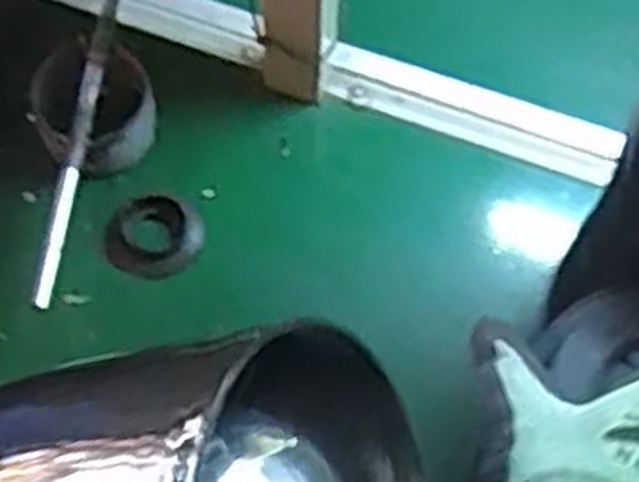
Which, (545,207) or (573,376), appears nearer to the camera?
(573,376)

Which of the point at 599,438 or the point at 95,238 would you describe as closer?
the point at 599,438

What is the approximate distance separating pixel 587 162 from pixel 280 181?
20.2cm

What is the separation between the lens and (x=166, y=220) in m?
0.706

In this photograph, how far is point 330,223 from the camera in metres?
0.710

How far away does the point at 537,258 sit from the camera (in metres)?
0.695

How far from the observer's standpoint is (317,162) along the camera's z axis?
72.0 centimetres

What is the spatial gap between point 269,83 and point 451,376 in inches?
9.04

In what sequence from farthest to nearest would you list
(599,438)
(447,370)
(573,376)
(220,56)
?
(220,56) → (447,370) → (573,376) → (599,438)

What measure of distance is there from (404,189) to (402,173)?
1.1 centimetres

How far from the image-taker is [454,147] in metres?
0.725

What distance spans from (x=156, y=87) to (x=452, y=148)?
0.203 metres

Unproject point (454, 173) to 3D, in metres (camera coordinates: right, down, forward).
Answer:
(0.089, -0.044, 0.717)

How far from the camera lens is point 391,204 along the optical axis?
2.337 ft

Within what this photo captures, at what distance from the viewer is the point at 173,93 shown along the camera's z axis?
73.6 cm

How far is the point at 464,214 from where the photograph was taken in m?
0.706

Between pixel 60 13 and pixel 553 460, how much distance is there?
474 mm

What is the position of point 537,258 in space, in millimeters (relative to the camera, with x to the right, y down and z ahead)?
(139, 11, 695)

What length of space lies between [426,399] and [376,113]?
7.63 inches

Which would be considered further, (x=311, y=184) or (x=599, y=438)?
(x=311, y=184)

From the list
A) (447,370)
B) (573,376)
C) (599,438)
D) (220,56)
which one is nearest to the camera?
(599,438)

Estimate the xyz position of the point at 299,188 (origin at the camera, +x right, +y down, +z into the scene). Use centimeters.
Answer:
(-1.3, -3.5, 71.5)

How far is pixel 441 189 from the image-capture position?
71.2 cm
